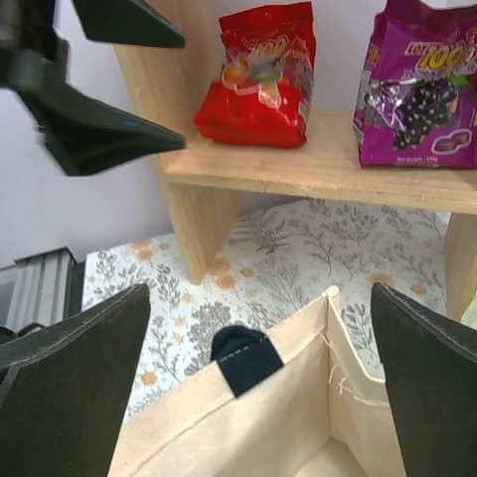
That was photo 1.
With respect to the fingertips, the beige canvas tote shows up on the right side of the frame.
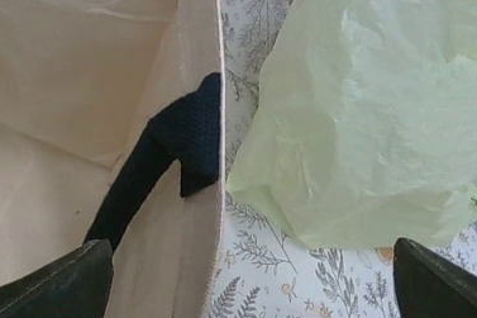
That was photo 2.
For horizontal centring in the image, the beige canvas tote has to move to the right.
